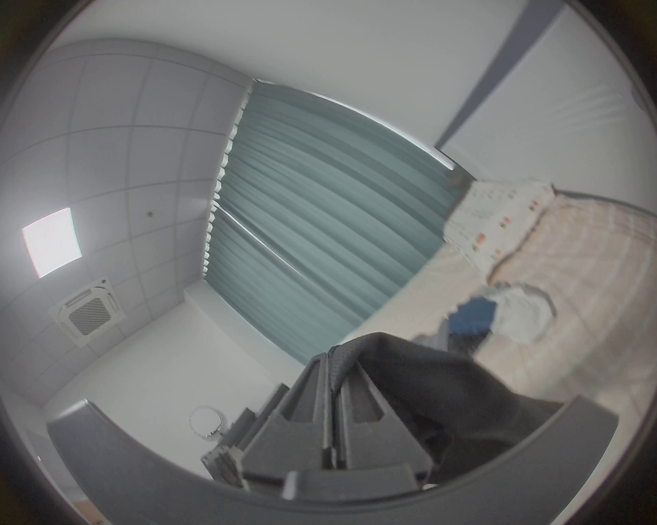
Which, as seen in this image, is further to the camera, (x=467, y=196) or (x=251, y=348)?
(x=251, y=348)

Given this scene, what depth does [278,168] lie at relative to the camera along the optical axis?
1698 millimetres

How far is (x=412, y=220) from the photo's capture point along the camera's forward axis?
1.434 m

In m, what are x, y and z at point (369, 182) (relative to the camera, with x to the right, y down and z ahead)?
(0.364, -0.701, 1.452)

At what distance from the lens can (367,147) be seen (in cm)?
134.5

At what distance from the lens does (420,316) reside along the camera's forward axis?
82.5 centimetres

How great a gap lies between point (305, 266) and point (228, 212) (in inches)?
52.84

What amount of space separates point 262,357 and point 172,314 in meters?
1.874

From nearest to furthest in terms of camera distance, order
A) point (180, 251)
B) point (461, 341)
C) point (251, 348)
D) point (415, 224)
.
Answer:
point (461, 341), point (415, 224), point (180, 251), point (251, 348)

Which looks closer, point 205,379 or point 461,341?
point 461,341

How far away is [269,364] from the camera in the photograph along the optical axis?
261.3cm

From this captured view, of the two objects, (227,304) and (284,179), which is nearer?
(284,179)

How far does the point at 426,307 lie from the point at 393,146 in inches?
50.43

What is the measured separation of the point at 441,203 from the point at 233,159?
233.5 centimetres

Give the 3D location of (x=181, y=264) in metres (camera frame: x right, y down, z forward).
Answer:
(-2.361, 0.026, 2.351)

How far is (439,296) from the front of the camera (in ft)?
2.562

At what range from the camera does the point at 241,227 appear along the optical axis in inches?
85.78

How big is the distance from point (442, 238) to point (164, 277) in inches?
143.55

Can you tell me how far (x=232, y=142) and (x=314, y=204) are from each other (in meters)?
1.401

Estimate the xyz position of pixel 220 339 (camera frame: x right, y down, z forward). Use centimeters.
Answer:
(-186.8, 133.6, 266.3)

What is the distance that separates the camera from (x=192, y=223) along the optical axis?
2.126m

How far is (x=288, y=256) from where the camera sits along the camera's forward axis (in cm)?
205.8

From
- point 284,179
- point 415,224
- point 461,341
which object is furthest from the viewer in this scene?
point 284,179
